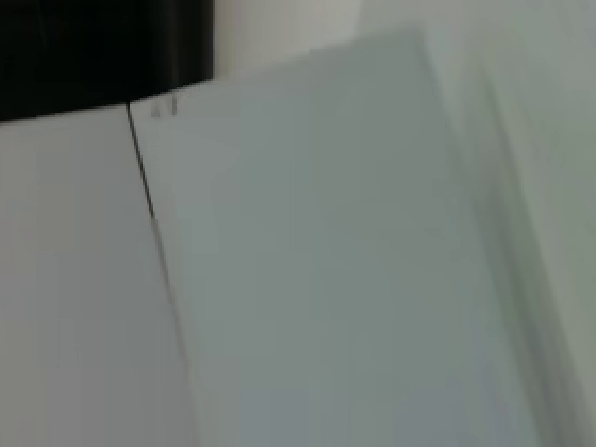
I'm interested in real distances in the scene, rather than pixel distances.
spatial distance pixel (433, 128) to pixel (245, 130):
0.23 meters
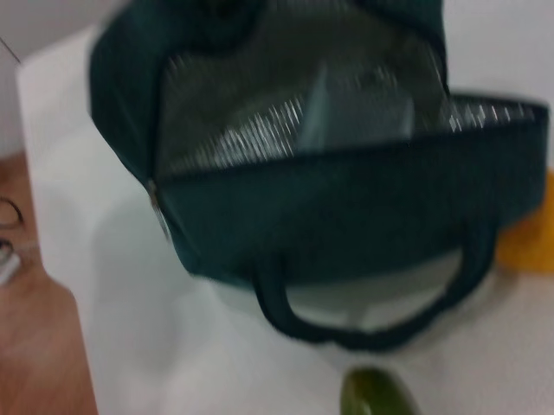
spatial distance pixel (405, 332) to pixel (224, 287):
0.16 meters
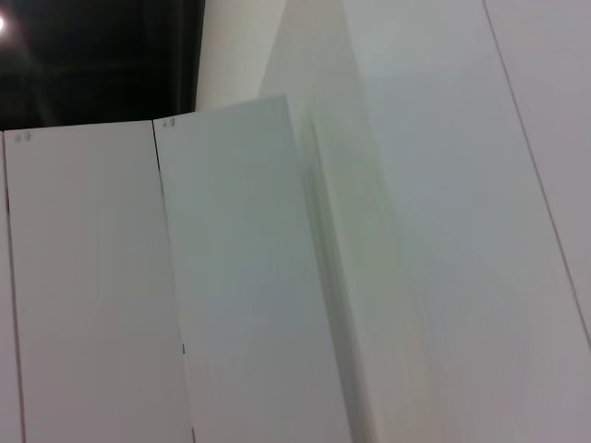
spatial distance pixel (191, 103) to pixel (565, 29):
3.80 meters
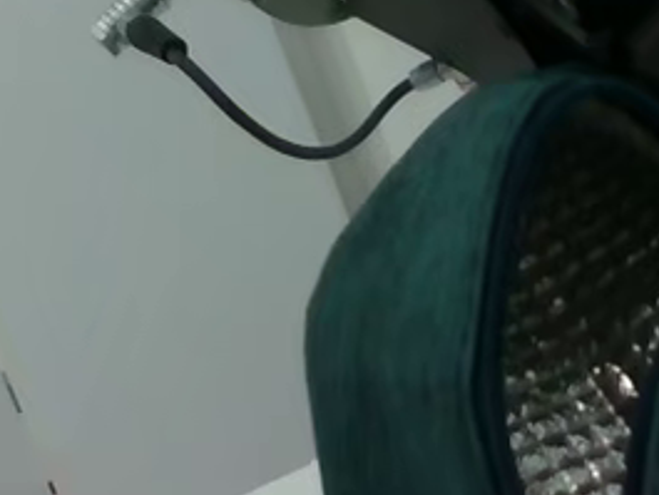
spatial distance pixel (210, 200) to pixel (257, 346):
0.15 meters
